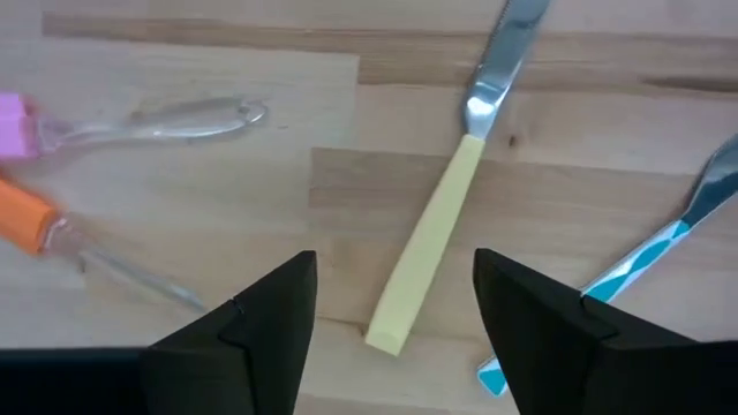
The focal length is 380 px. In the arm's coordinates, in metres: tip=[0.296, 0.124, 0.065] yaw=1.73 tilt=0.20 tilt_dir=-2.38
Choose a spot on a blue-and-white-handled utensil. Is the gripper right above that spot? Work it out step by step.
Blue-and-white-handled utensil: pixel (676, 241)
Spot straight below the gripper: (408, 214)
Error right in the image ≈ 0.122 m
Error up in the image ≈ -0.009 m
Image right, in the arm's axes = (cos(yaw), sin(yaw)) = (cos(1.73), sin(1.73)) = (-0.159, 0.987)
Image up, in the arm's axes = (-sin(yaw), cos(yaw)) = (-0.987, -0.159)
Move = error right × image right + error up × image up = 0.122 × (-0.159, 0.987) + (-0.009) × (-0.987, -0.159) = (-0.011, 0.122) m
Goal = tip + move = (0.296, 0.124) + (-0.011, 0.122) = (0.285, 0.246) m
Length of the move = √((-0.011)² + 0.122²) = 0.122 m
Lined up (within 0.02 m)? 0.122 ≥ 0.02, so no
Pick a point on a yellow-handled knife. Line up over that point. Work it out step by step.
Yellow-handled knife: pixel (432, 241)
Spot straight below the gripper: (408, 214)
Error right in the image ≈ 0.012 m
Error up in the image ≈ -0.012 m
Image right, in the arm's axes = (cos(yaw), sin(yaw)) = (cos(1.73), sin(1.73)) = (-0.159, 0.987)
Image up, in the arm's axes = (-sin(yaw), cos(yaw)) = (-0.987, -0.159)
Move = error right × image right + error up × image up = 0.012 × (-0.159, 0.987) + (-0.012) × (-0.987, -0.159) = (0.010, 0.014) m
Goal = tip + move = (0.296, 0.124) + (0.010, 0.014) = (0.306, 0.138) m
Length of the move = √(0.010² + 0.014²) = 0.017 m
Lined up to begin with (within 0.02 m)? 0.017 < 0.02, so yes
